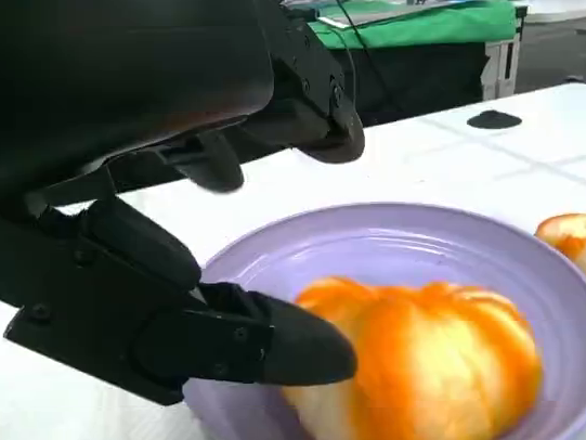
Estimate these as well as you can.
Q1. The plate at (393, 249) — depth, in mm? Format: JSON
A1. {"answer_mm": 289}

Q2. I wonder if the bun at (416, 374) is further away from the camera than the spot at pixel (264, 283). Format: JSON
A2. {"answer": false}

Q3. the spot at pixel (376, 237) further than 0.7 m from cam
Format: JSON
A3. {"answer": false}

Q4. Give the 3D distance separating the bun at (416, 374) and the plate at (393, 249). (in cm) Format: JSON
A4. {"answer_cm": 15.9}

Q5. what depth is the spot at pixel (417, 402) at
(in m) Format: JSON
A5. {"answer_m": 0.132}

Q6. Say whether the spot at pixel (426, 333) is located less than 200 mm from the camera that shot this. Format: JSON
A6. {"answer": true}

